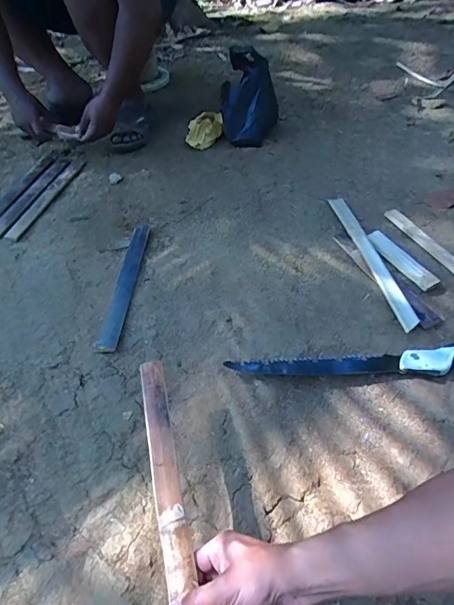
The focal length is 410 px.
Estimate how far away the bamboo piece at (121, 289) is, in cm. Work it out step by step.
Opposite edges: (147, 224), (103, 352)
Physical span ≈ 27.9 cm
Span in the image = √((147 − 103)² + (352 − 224)²) = 135 px
Depth = focal length × physical span ÷ span in the image = 410 × 27.9 ÷ 135 = 84.7 cm
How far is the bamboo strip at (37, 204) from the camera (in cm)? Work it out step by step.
Opposite edges: (78, 157), (5, 238)
Physical span ≈ 29.1 cm
Span in the image = √((78 − 5)² + (238 − 157)²) = 109 px
Depth = focal length × physical span ÷ span in the image = 410 × 29.1 ÷ 109 = 109.5 cm
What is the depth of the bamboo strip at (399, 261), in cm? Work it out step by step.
Opposite edges: (370, 233), (433, 287)
Physical span ≈ 17.0 cm
Span in the image = √((433 − 370)² + (287 − 233)²) = 83 px
Depth = focal length × physical span ÷ span in the image = 410 × 17.0 ÷ 83 = 84.0 cm
